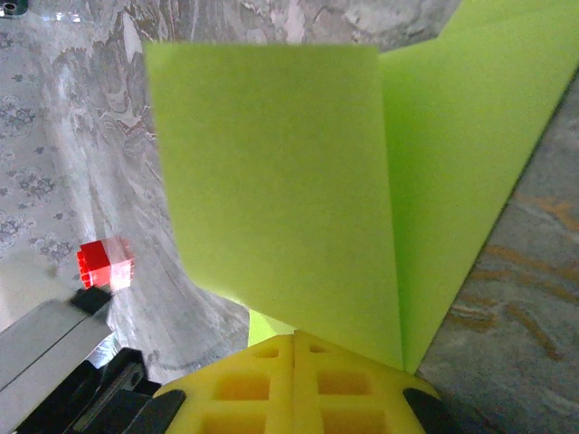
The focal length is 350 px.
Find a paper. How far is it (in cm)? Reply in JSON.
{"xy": [272, 146], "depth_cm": 7.0}
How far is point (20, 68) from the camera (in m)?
0.558
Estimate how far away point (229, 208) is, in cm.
8.7
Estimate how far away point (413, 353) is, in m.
0.066
